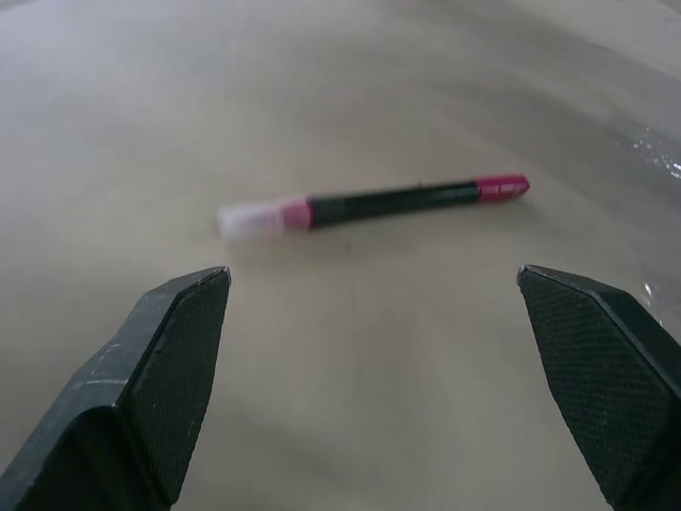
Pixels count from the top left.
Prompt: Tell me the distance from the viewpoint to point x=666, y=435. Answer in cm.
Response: 6 centimetres.

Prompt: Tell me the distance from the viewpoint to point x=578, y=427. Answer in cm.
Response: 7 centimetres.

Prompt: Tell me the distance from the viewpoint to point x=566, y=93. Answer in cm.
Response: 25 centimetres.

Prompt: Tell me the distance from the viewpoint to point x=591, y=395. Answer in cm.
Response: 7 centimetres.

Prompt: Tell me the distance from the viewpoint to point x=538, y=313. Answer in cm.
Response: 9 centimetres.

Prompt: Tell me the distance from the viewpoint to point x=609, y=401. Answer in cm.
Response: 7 centimetres.

